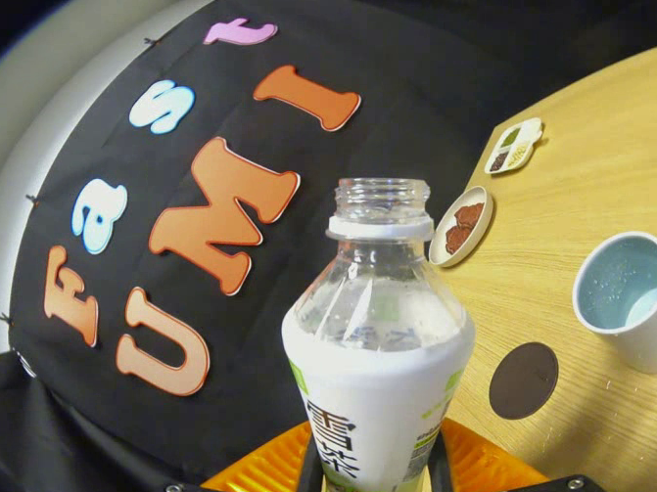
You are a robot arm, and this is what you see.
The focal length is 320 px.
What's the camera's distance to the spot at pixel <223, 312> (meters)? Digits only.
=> 0.741
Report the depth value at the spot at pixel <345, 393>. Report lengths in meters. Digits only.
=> 0.074
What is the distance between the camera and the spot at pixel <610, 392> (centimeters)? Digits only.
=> 16.7
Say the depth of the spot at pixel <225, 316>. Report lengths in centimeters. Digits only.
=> 73.9
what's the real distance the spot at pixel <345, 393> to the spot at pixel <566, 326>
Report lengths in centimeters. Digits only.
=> 33.0
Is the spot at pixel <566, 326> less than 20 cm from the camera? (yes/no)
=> No
